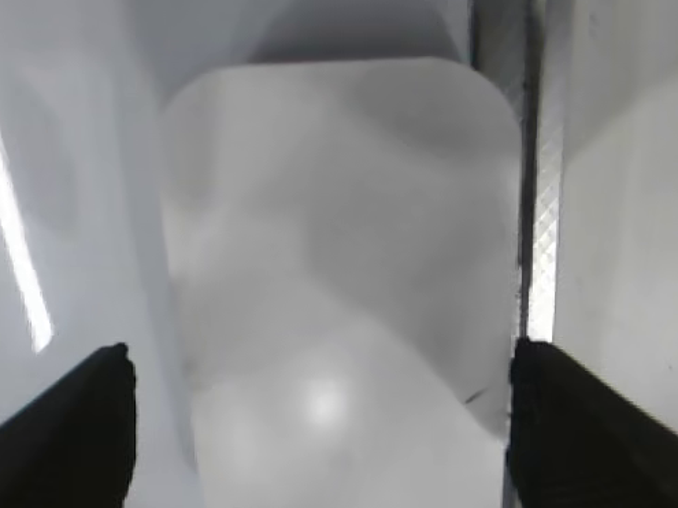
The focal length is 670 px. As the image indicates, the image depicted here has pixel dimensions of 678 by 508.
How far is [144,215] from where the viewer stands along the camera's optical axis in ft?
0.50

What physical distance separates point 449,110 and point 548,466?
0.187 feet

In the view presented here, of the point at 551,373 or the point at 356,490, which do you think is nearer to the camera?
the point at 551,373

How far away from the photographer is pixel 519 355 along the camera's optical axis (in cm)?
11.2

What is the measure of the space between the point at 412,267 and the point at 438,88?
3.1 cm

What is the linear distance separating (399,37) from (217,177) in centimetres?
4.6

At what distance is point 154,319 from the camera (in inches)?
6.48

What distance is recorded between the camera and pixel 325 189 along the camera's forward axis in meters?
0.12

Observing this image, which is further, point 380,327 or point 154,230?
point 154,230

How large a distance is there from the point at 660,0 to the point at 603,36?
1.2 cm

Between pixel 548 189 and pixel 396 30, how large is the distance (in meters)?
0.05

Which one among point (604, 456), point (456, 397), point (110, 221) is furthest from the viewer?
point (110, 221)

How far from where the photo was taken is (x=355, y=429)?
130 mm

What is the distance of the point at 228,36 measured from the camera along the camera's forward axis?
13.4 centimetres

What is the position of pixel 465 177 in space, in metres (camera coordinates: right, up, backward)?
(0.021, 0.013, -0.113)

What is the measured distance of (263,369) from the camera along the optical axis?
128 mm

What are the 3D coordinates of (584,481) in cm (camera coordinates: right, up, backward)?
(3.1, -2.9, -8.7)

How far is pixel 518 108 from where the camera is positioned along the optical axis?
0.14 meters

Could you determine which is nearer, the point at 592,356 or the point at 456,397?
the point at 456,397

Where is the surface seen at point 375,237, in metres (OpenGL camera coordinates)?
(0.006, 0.003, -0.117)

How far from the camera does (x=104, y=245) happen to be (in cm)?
15.7

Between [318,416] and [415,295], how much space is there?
0.03 m

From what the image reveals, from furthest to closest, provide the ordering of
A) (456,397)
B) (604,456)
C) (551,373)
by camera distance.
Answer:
1. (456,397)
2. (551,373)
3. (604,456)
